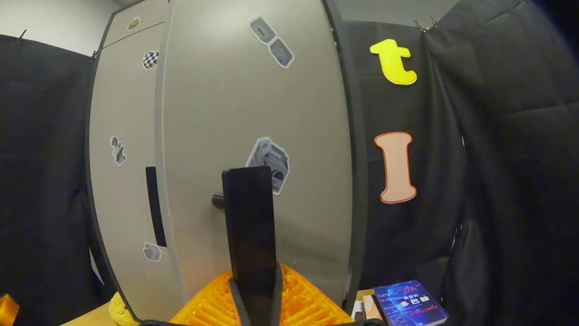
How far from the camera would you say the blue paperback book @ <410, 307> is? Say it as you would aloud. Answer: twenty-one centimetres
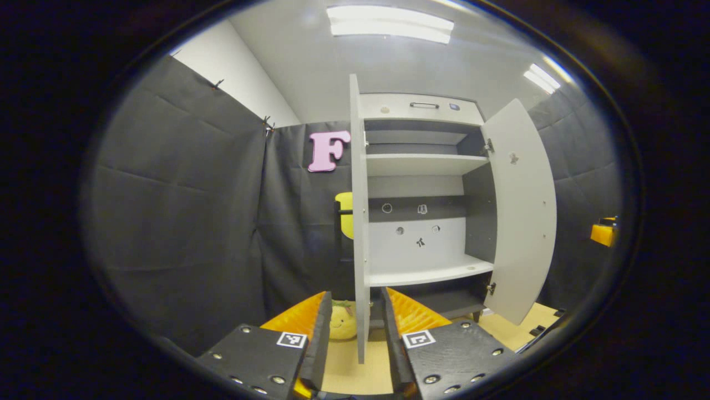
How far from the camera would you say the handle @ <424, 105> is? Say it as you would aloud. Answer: fifty-three centimetres
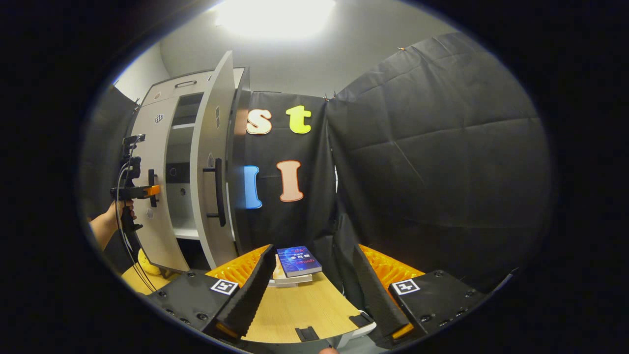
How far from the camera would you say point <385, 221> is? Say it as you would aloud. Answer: thirty-six centimetres
